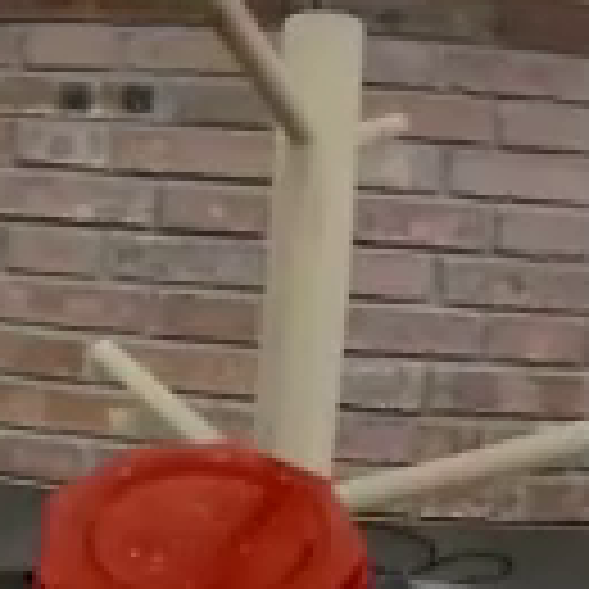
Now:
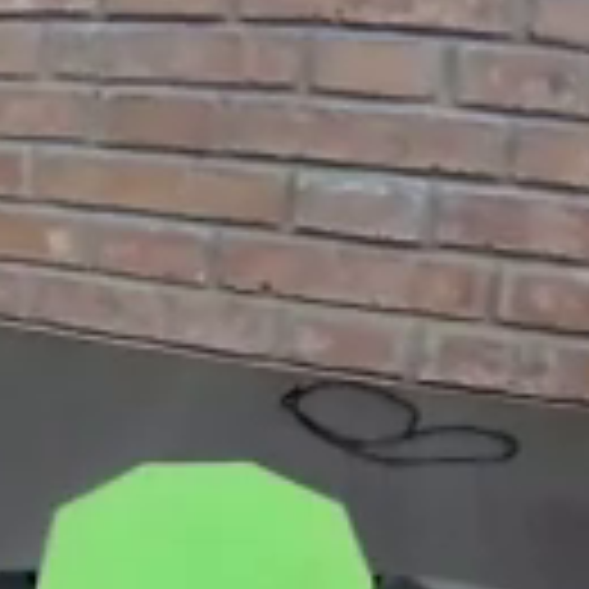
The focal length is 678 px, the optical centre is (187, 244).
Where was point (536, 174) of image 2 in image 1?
[504, 353]
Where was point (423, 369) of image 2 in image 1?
[424, 507]
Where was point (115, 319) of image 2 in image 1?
hidden
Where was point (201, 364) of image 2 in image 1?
hidden
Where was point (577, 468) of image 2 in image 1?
[557, 575]
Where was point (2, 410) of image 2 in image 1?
hidden
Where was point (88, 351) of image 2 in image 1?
hidden
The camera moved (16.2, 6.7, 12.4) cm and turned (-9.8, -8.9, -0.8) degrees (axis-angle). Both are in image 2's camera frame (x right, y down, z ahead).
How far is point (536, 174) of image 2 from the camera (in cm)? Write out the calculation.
Same point in image 1: (504, 353)
Lens distortion: too large to triangulate
Depth ≈ 52.6 cm
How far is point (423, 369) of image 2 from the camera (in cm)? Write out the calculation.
Same point in image 1: (424, 507)
Lens distortion: too large to triangulate
Depth ≈ 56.9 cm
